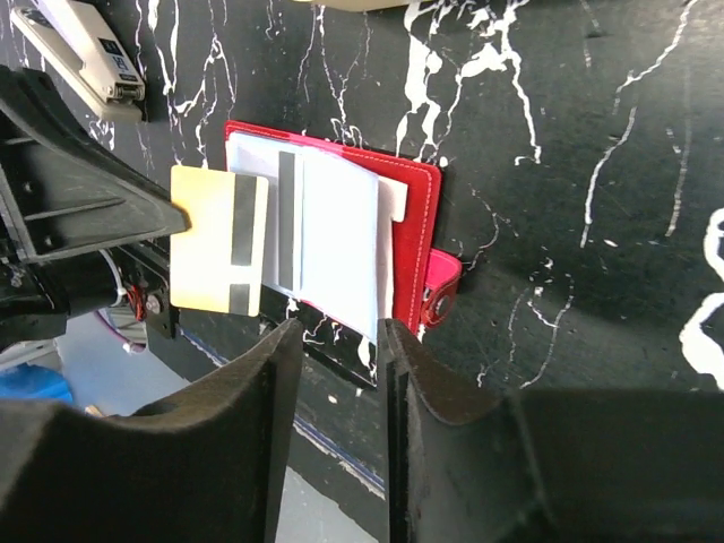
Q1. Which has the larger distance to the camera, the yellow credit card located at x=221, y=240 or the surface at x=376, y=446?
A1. the surface at x=376, y=446

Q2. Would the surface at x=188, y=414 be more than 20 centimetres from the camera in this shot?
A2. no

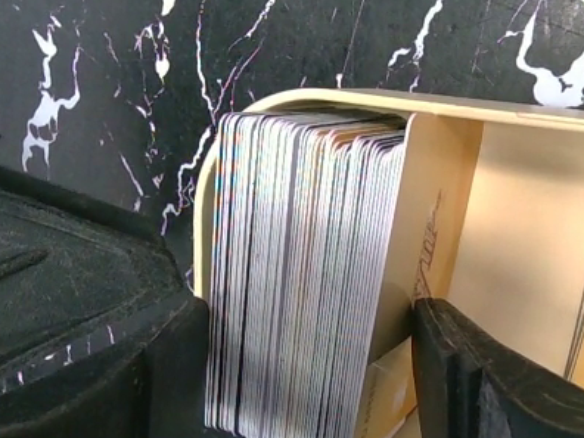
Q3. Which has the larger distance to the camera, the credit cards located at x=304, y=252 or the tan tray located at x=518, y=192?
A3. the tan tray

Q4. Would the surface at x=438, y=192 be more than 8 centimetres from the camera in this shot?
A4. yes

